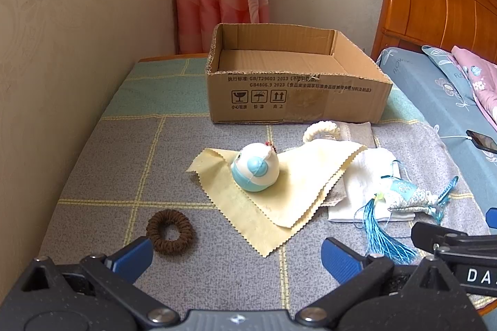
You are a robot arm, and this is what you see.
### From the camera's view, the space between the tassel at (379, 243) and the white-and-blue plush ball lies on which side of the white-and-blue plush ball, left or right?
Right.

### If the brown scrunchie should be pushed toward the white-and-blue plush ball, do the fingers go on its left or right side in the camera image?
Left.

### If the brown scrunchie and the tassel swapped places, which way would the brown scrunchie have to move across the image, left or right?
Right.

